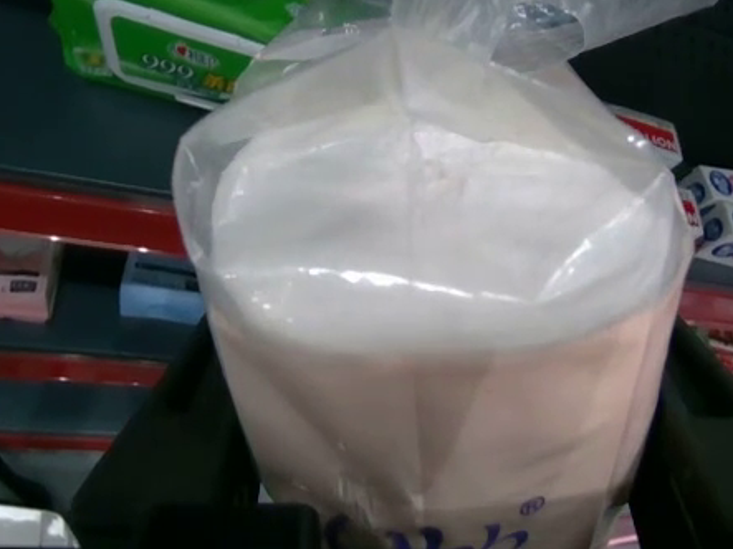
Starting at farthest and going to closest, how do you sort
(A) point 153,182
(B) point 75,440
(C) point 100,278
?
(B) point 75,440, (C) point 100,278, (A) point 153,182

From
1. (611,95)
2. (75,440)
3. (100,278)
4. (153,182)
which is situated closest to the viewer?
(153,182)

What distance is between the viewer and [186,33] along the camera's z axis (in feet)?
1.068

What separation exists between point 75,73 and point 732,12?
624 millimetres

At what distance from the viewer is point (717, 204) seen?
1.526ft

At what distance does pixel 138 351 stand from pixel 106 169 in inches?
16.26

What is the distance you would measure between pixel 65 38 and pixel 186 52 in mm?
83

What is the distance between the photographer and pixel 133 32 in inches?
13.00

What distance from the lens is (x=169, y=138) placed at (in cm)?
38.6

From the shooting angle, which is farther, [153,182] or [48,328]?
[48,328]

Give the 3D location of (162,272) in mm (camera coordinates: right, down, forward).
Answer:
(-266, -2, 722)

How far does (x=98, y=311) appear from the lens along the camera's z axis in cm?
72.1

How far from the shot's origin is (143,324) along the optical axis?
730 mm

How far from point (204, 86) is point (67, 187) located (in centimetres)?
10.9

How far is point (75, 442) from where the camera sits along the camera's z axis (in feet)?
3.505

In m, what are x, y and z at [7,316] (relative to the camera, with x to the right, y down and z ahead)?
(-0.436, 0.051, 0.677)

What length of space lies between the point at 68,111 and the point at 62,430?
87.7 centimetres

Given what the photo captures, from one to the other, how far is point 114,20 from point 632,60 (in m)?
0.506

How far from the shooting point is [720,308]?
0.487 metres

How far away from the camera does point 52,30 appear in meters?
0.396

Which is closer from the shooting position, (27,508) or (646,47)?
(646,47)

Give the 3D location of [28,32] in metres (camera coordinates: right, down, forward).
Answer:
(-0.237, -0.171, 0.390)

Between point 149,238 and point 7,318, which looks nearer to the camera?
point 149,238
